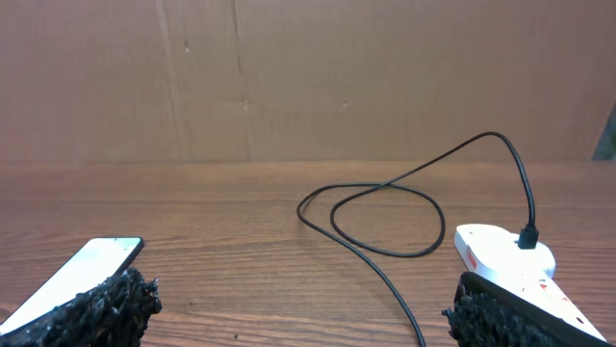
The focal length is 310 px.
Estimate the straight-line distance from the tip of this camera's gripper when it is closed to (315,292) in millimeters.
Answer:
249

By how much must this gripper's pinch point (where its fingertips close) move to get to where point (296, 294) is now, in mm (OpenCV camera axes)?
(-8, 92, 230)

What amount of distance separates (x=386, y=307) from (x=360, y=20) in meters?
0.447

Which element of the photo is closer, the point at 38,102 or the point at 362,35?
the point at 362,35

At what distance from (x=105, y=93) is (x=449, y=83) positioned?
659 millimetres

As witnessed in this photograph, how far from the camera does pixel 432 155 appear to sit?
61.2 centimetres

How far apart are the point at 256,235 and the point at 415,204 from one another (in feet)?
0.787

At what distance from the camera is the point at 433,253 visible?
1.219 ft

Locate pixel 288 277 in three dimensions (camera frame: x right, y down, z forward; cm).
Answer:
(-1.9, 11.6, 34.8)

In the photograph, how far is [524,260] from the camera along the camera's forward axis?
0.915ft

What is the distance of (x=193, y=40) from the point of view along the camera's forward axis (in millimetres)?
562

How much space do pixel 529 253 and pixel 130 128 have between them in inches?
27.37

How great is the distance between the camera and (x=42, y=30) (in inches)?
22.68

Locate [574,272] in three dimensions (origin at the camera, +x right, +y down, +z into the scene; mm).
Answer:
(292, 108, 336)

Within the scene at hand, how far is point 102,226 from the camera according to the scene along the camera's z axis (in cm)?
45.5

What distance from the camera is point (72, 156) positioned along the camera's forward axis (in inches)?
27.00

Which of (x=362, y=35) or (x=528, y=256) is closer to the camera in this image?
(x=528, y=256)

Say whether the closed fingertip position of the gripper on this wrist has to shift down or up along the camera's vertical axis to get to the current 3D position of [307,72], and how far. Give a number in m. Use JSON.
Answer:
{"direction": "up", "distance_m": 0.216}

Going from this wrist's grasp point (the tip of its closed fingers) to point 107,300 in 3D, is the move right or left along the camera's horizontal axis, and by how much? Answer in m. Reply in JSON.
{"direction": "left", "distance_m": 0.046}

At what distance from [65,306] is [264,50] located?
21.69 inches

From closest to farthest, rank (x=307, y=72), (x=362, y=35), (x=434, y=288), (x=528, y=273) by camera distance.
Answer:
1. (x=528, y=273)
2. (x=434, y=288)
3. (x=362, y=35)
4. (x=307, y=72)

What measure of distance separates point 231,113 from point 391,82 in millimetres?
307

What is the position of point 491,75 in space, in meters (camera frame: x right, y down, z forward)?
(0.326, -0.169, 0.542)

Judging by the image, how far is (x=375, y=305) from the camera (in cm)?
30.9

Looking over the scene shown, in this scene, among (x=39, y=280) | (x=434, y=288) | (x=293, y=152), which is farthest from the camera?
(x=293, y=152)

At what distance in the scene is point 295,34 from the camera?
54.3cm

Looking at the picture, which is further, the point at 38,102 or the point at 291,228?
the point at 38,102
